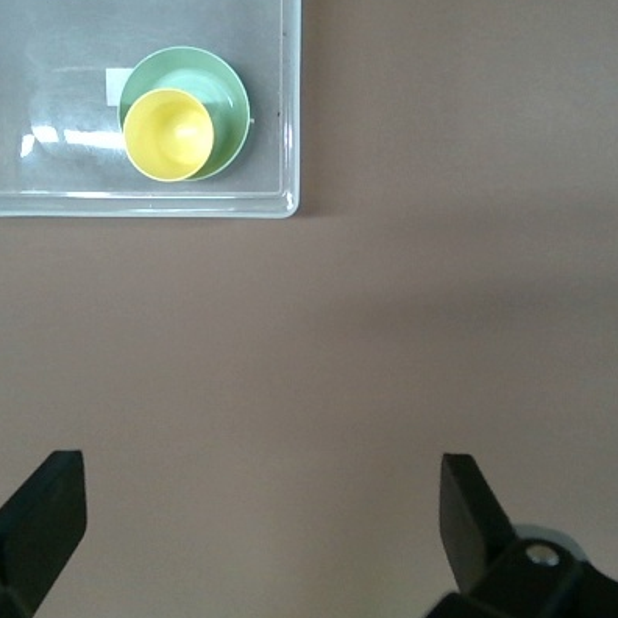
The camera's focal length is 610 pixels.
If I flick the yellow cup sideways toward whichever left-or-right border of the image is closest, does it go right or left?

left

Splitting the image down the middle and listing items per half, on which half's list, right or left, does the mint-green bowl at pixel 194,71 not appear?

right

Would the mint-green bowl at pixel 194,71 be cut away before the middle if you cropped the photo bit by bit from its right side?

no

